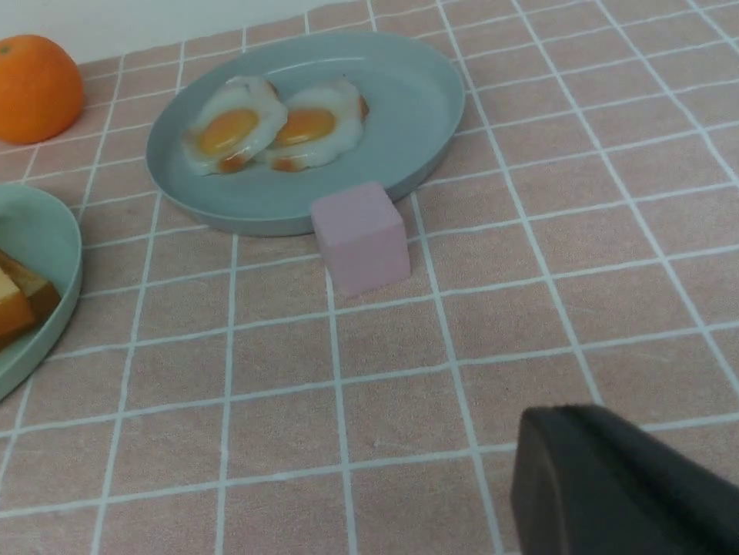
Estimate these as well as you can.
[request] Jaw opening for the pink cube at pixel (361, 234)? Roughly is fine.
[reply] approximately 37 mm
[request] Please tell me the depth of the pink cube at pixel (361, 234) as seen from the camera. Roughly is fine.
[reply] approximately 299 mm
